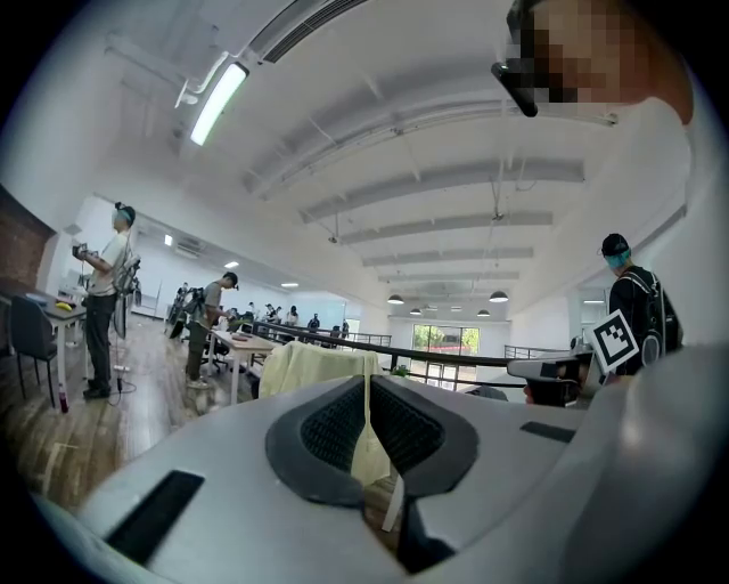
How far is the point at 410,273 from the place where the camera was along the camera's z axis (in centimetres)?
632.3

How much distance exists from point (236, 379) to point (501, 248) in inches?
240.88

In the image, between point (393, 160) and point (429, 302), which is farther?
point (429, 302)

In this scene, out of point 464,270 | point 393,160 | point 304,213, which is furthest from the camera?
point 464,270

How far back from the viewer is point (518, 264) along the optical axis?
14.113 ft

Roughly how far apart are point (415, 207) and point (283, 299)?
16.594ft

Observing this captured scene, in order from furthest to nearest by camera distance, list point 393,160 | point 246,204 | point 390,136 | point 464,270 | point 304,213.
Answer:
point 464,270 > point 304,213 > point 246,204 > point 393,160 > point 390,136

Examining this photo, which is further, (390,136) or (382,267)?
(382,267)

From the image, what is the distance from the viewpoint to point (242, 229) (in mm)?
2752

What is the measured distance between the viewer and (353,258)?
228.74 inches

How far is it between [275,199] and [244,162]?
1.10 m

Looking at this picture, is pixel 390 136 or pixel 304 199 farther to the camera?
pixel 304 199

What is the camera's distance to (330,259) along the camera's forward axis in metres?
4.88

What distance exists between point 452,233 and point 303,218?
368.8 centimetres

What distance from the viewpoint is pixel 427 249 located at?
4.94 m

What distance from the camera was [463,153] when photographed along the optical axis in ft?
6.10

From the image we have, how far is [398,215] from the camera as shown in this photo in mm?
3655

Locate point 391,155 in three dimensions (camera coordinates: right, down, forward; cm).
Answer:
(37.4, -201.1, 215.8)

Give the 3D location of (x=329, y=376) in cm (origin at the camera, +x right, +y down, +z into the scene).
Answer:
(-9.9, 23.5, 43.7)

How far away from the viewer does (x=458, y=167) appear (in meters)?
2.12

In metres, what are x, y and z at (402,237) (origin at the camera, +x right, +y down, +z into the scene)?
(0.986, -1.434, 4.469)

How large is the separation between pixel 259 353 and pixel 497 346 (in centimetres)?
766.9

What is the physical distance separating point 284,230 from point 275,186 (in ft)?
3.65
